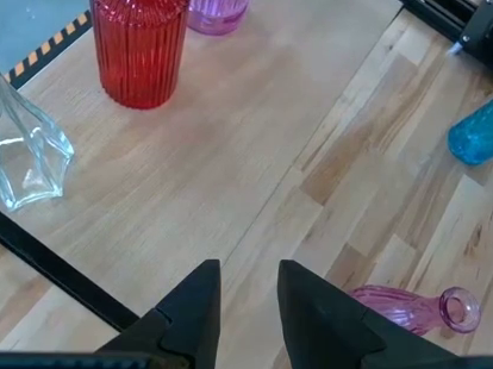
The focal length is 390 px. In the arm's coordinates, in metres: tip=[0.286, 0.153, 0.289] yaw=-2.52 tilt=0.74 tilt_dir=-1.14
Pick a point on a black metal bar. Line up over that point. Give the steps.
Black metal bar: pixel (4, 230)
Spot straight below the gripper: (182, 338)
Gap right in the picture ≈ -0.115 m
Gap up in the picture ≈ 0.048 m
Picture right, in the arm's axes = (cos(yaw), sin(yaw)) = (cos(-2.52), sin(-2.52)) = (-0.813, -0.582)
Picture up, in the arm's axes = (-sin(yaw), cos(yaw)) = (0.582, -0.813)
Move = gap right × picture right + gap up × picture up = -0.115 × (-0.813, -0.582) + 0.048 × (0.582, -0.813) = (0.121, 0.028) m
New position = tip + move = (0.286, 0.153) + (0.121, 0.028) = (0.407, 0.181) m
Distance to move = √(0.121² + 0.028²) = 0.124 m
Lined up before moving (within 0.02 m)? 0.124 ≥ 0.02, so no
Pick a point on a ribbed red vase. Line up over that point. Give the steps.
Ribbed red vase: pixel (138, 18)
Spot straight below the gripper: (182, 338)
Gap right in the picture ≈ -0.047 m
Gap up in the picture ≈ 0.166 m
Picture right, in the arm's axes = (cos(yaw), sin(yaw)) = (cos(-2.52), sin(-2.52)) = (-0.813, -0.582)
Picture up, in the arm's axes = (-sin(yaw), cos(yaw)) = (0.582, -0.813)
Move = gap right × picture right + gap up × picture up = -0.047 × (-0.813, -0.582) + 0.166 × (0.582, -0.813) = (0.135, -0.108) m
New position = tip + move = (0.286, 0.153) + (0.135, -0.108) = (0.421, 0.045) m
Distance to move = √(0.135² + (-0.108)²) = 0.173 m
Lined up before moving (within 0.02 m)? 0.173 ≥ 0.02, so no
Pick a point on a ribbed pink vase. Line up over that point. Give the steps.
Ribbed pink vase: pixel (218, 18)
Spot straight below the gripper: (182, 338)
Gap right in the picture ≈ 0.011 m
Gap up in the picture ≈ 0.240 m
Picture right, in the arm's axes = (cos(yaw), sin(yaw)) = (cos(-2.52), sin(-2.52)) = (-0.813, -0.582)
Picture up, in the arm's axes = (-sin(yaw), cos(yaw)) = (0.582, -0.813)
Move = gap right × picture right + gap up × picture up = 0.011 × (-0.813, -0.582) + 0.240 × (0.582, -0.813) = (0.131, -0.202) m
New position = tip + move = (0.286, 0.153) + (0.131, -0.202) = (0.417, -0.049) m
Distance to move = √(0.131² + (-0.202)²) = 0.241 m
Lined up before moving (within 0.02 m)? 0.241 ≥ 0.02, so no
